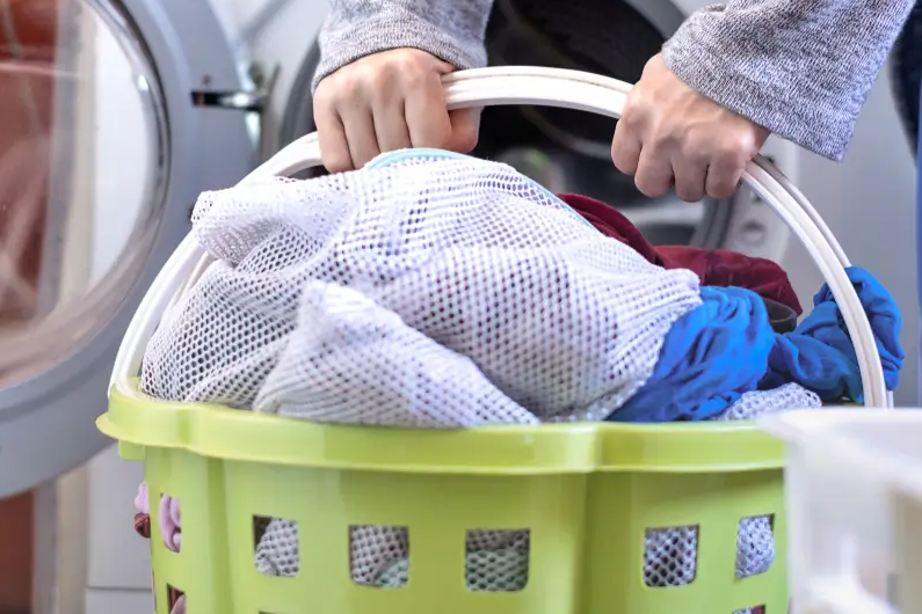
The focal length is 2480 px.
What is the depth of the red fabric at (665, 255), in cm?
157.4
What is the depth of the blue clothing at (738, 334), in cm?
134.0
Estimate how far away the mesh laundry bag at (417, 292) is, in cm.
128.9
